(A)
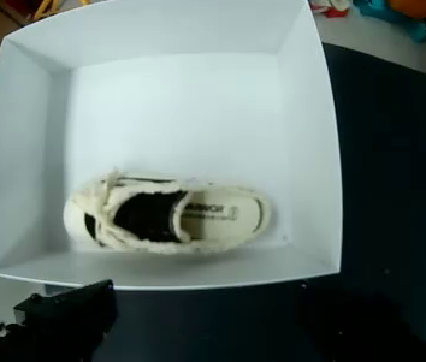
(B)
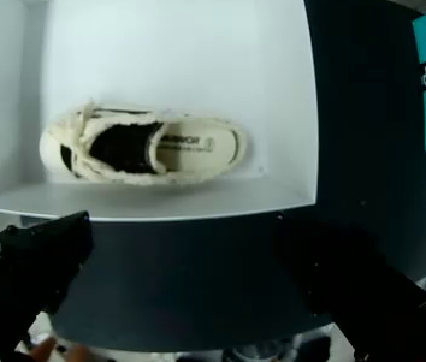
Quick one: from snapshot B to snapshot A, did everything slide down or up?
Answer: Down.
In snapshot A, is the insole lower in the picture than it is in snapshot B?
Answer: Yes.
